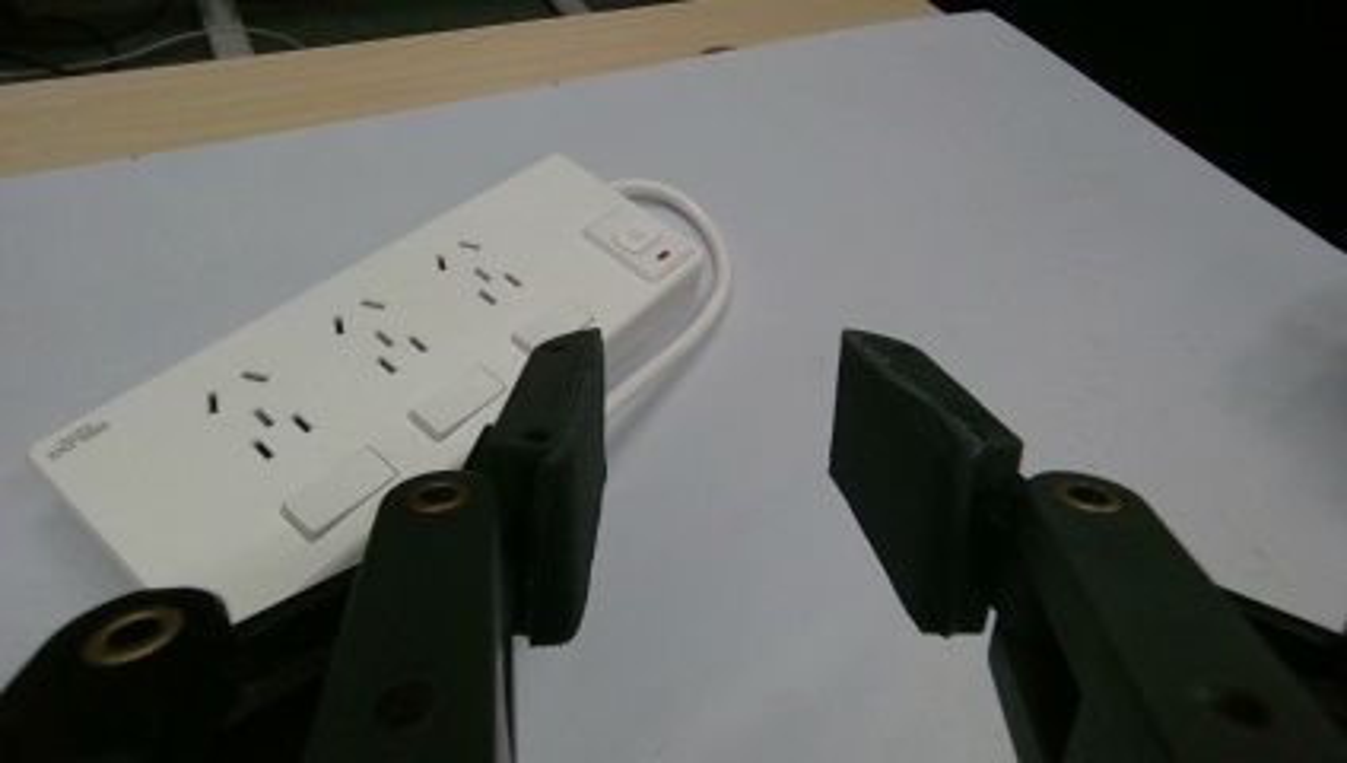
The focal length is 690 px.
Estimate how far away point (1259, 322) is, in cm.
37.8
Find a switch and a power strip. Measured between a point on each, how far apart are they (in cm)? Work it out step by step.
Switch: pixel (328, 500), depth ≈ 19.2 cm
Power strip: pixel (227, 472), depth ≈ 19.4 cm
Difference in the image plane ≈ 3.1 cm
Depth difference = 19.4 − 19.2 = 0.2 cm
Total distance = √(difference in the image plane² + depth difference²) = √(3.1² + 0.2²) = 3.1 cm
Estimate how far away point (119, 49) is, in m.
1.434
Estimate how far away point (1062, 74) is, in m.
0.512
